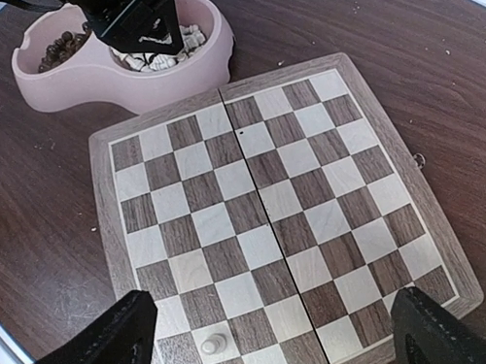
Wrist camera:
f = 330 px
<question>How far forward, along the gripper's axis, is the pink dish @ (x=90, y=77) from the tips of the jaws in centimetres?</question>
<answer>25.9 cm.</answer>
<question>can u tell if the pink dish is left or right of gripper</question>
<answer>Left.</answer>
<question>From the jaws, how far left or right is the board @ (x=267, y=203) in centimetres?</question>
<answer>0.4 cm to the left.</answer>
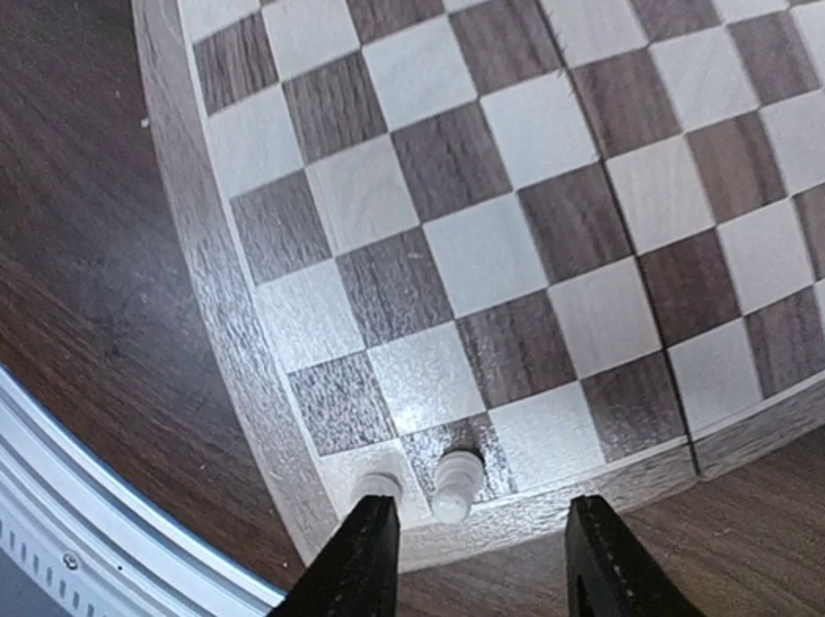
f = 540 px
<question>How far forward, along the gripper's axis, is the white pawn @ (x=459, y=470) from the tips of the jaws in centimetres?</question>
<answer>5.1 cm.</answer>
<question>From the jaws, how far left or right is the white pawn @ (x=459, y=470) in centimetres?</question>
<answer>0.6 cm to the left.</answer>
